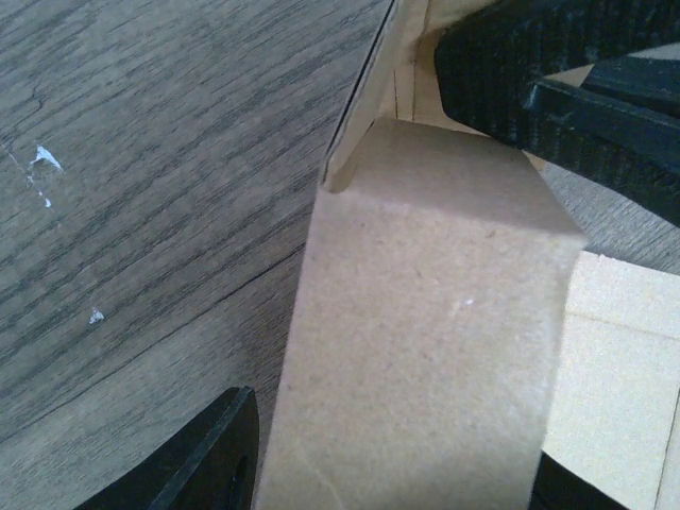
depth check: the surface at (265, 98) beyond the surface at (543, 211)? (yes/no)

yes

Is it the surface at (605, 378) or the surface at (472, 54) that's farther from the camera?

the surface at (605, 378)

Determine the distance from the surface at (132, 410) to the surface at (136, 462). Use mm.

~21 mm

How far away from the viewer does the surface at (136, 462) sit? Use mm.

~164 mm

The surface at (265, 373): more than 200 mm from the lens or not? (yes/no)

no

What's the z-distance of the surface at (132, 410) from the camera? Use mm.

~164 mm

Estimate, in the real 3D scene, the distance from the surface at (543, 211) to the surface at (265, 98). Use mm.

~147 mm

